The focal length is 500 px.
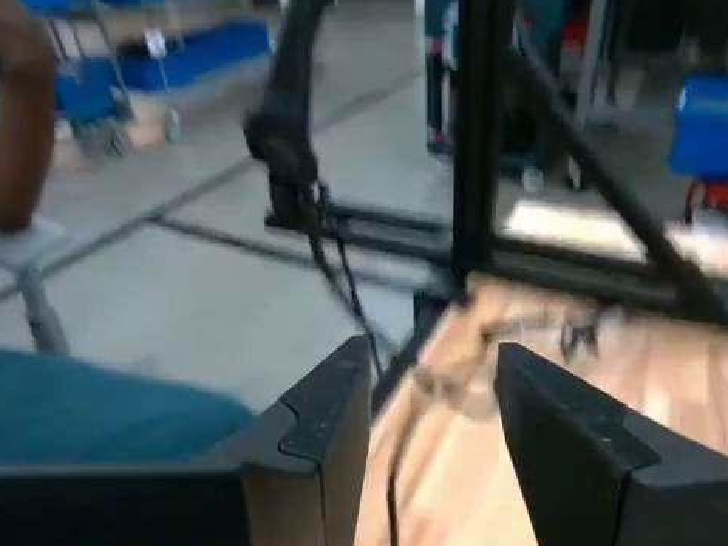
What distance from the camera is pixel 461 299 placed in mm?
495

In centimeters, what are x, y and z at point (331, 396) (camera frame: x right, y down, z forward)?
(-0.5, 1.9, 7.6)

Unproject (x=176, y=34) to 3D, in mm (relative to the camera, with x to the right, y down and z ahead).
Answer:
(-1268, -1621, 3463)

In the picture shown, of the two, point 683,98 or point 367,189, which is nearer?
point 683,98

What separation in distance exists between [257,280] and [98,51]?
2276mm

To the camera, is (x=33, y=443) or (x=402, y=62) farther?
(x=402, y=62)

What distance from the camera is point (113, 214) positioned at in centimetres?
247.1

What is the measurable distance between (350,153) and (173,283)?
135.2 centimetres

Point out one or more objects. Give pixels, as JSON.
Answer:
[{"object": "cord", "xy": [342, 259]}]

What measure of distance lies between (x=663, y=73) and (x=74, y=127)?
341.1 cm

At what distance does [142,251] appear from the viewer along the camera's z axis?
215.1 centimetres

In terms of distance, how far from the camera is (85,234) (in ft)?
7.630

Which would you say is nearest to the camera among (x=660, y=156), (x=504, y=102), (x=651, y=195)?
(x=504, y=102)

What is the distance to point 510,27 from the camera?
1.291 feet

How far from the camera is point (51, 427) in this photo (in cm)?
63.0

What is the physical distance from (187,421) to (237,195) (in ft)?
6.628

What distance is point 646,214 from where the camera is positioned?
16.51 inches

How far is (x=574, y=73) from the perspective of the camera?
242.8 cm
